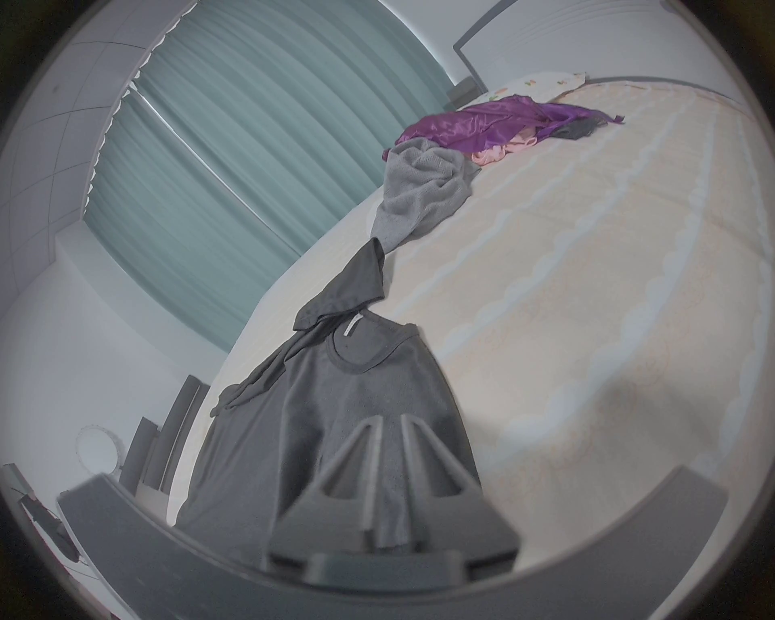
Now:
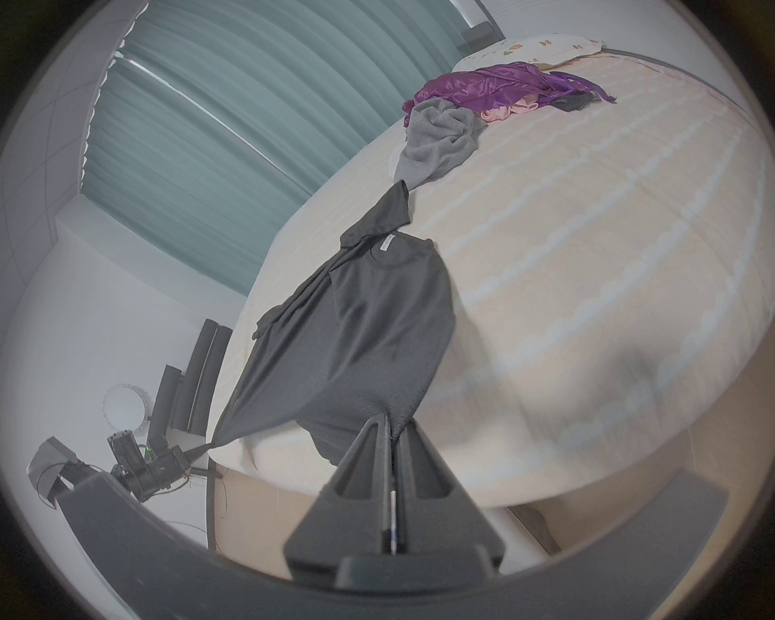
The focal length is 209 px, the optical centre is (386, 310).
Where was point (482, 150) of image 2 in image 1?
[479, 195]
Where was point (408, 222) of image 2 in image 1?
[382, 296]
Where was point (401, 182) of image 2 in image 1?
[374, 241]
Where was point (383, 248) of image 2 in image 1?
[346, 334]
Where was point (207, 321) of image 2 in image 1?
[190, 377]
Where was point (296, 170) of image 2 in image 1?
[286, 230]
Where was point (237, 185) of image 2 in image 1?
[228, 241]
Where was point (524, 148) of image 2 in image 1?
[535, 185]
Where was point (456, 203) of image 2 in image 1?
[450, 268]
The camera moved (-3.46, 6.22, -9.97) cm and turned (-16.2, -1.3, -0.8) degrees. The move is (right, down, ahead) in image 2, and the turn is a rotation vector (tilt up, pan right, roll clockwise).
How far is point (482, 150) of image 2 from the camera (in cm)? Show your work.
Same point in image 1: (479, 195)
Lens distortion: too large to triangulate
Depth ≈ 30.2 cm
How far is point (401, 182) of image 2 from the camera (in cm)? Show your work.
Same point in image 1: (374, 241)
Lens distortion: too large to triangulate
Depth ≈ 33.2 cm
